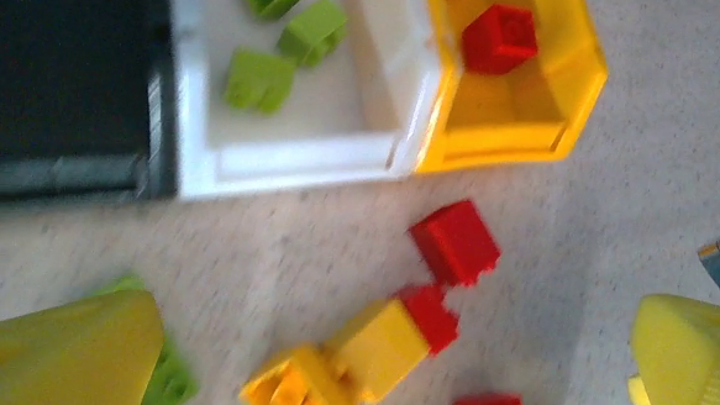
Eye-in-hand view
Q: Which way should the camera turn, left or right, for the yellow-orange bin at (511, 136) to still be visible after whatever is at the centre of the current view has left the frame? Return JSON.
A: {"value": "right"}
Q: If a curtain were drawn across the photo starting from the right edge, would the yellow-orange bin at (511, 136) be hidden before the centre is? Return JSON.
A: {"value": "yes"}
